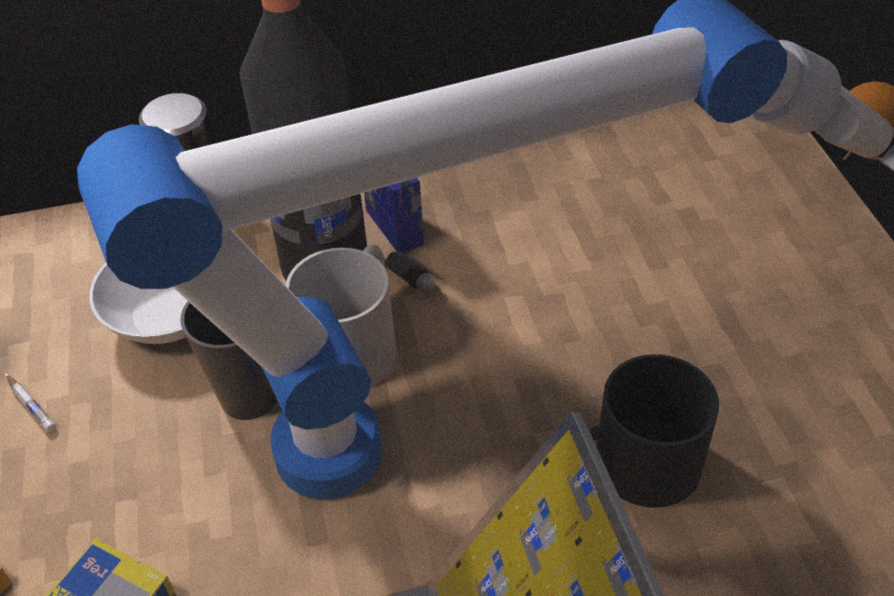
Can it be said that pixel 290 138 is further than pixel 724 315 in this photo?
No

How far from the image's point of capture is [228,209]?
2.066ft

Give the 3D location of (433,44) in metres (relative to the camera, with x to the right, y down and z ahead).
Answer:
(-0.017, -0.320, 1.318)

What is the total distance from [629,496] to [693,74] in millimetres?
337

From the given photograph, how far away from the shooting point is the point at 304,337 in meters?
0.744

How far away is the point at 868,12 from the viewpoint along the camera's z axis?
2988 millimetres

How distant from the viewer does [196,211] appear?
60.5 cm

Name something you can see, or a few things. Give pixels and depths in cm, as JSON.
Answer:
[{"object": "plug", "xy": [410, 271], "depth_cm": 100.9}]

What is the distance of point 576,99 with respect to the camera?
0.707 metres

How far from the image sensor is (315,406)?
776 mm

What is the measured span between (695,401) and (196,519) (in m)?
0.418

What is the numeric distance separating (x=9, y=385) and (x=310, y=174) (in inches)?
18.46

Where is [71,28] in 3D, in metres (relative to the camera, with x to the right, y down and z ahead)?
(-0.427, -0.307, 1.189)

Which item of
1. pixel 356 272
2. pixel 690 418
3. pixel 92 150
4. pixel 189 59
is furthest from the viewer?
pixel 189 59

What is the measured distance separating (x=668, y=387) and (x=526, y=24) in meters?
0.634

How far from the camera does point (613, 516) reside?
0.632 meters

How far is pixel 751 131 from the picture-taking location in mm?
1166

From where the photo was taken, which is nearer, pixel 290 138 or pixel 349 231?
pixel 290 138
